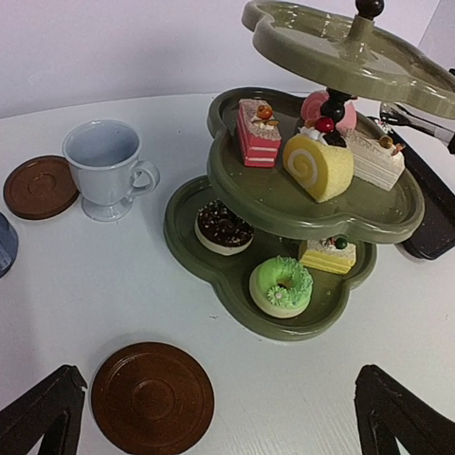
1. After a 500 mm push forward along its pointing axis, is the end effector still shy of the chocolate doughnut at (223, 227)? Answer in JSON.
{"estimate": false}
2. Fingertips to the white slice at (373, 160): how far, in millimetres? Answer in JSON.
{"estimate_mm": 260}
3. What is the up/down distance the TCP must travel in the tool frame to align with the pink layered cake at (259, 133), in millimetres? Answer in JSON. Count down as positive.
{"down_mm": -44}
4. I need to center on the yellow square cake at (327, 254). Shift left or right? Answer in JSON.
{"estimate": "right"}
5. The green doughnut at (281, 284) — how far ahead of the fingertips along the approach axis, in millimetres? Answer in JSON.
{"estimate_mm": 217}
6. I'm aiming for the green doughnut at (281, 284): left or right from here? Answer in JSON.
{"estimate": "right"}
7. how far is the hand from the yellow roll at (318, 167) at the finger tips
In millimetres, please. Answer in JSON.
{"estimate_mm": 196}
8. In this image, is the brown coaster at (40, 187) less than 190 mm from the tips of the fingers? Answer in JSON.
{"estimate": false}
